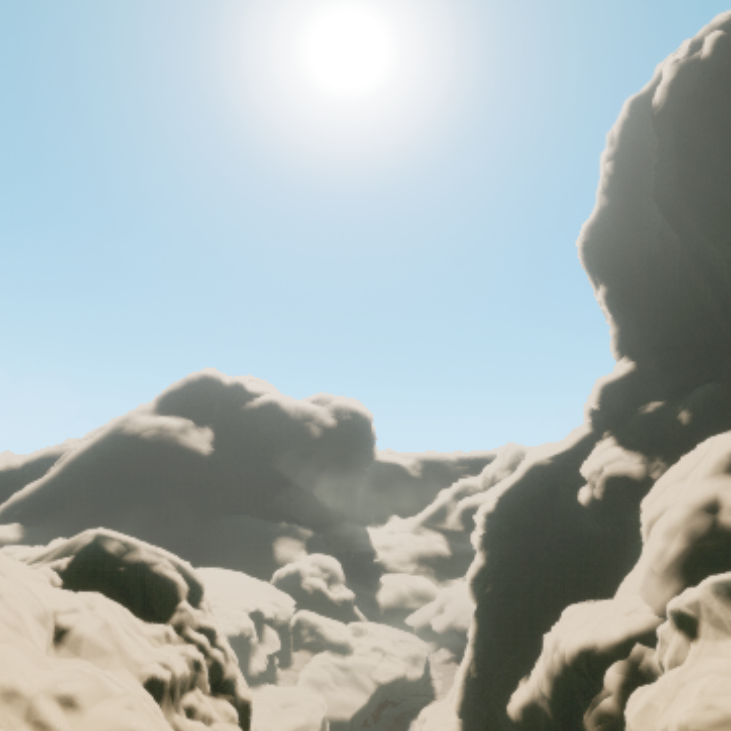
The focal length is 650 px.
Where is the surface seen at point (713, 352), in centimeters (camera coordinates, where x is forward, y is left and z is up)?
(3597, -1942, 89)

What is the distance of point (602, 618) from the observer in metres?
26.5

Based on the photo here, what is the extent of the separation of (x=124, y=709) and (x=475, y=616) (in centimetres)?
3108

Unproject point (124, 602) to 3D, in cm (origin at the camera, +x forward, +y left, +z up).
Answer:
(1565, 559, -540)

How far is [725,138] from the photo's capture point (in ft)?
109

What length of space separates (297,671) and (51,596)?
4536 centimetres

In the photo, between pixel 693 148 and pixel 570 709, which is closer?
pixel 570 709

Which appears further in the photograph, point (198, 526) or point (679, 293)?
point (198, 526)

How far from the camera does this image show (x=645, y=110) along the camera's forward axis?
38868 mm

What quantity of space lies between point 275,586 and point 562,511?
39108 mm

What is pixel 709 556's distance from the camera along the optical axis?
2389cm

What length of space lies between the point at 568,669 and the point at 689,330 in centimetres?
2065

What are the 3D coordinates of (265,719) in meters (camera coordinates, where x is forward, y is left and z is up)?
(43.17, 6.27, -22.01)

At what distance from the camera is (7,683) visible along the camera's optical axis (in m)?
8.80

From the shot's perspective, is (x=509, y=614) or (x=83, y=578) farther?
(x=509, y=614)

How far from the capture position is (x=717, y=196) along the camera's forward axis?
34.5 metres

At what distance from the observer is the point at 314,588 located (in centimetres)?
6624

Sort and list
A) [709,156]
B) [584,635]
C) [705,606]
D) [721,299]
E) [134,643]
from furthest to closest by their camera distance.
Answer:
[721,299] → [709,156] → [584,635] → [705,606] → [134,643]

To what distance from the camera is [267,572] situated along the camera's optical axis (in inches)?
2925

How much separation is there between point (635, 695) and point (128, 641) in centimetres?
1097

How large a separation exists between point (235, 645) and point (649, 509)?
3186cm

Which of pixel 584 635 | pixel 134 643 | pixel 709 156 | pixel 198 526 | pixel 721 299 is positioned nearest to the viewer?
pixel 134 643

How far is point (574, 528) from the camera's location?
35.7m
